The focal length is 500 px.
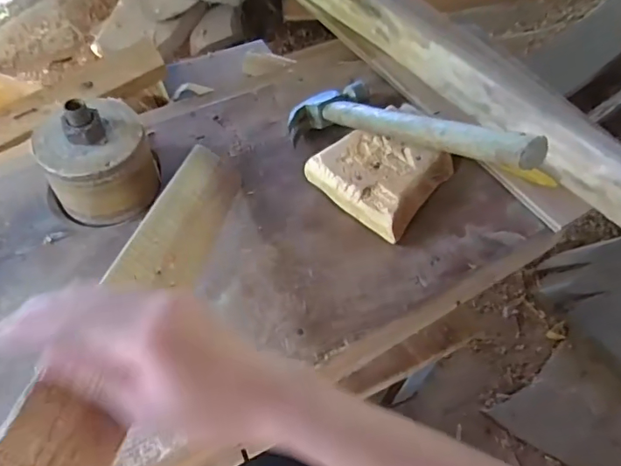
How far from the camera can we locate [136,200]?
0.49 meters

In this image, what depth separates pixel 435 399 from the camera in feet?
3.79

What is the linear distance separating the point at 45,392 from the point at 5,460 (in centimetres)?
4.0

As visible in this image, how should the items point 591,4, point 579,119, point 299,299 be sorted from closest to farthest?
point 299,299 → point 579,119 → point 591,4

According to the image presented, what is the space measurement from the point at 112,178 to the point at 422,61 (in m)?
0.38

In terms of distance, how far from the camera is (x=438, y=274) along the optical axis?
1.570 feet

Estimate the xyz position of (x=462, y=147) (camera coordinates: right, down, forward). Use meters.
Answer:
(0.123, -0.069, 0.407)

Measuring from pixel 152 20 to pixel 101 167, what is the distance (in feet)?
4.27

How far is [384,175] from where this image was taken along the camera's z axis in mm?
493

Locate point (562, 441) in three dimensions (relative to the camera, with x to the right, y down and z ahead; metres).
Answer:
(0.559, 0.463, 1.092)

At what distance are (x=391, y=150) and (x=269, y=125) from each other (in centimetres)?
15.5

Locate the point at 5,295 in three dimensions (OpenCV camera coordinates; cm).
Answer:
(-27.7, 5.7, 44.5)

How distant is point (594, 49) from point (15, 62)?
6.487 ft

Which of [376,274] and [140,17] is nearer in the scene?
[376,274]

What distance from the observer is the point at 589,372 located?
114.1 centimetres

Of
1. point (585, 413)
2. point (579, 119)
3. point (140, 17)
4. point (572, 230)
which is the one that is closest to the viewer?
point (579, 119)

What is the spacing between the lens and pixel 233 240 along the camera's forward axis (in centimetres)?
48.7

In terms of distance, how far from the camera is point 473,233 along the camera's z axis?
0.50m

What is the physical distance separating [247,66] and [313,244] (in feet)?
1.27

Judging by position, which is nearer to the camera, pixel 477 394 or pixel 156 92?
pixel 156 92

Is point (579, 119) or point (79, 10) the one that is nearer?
point (579, 119)

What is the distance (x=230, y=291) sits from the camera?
45.6 centimetres

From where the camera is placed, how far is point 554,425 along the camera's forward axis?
3.631ft
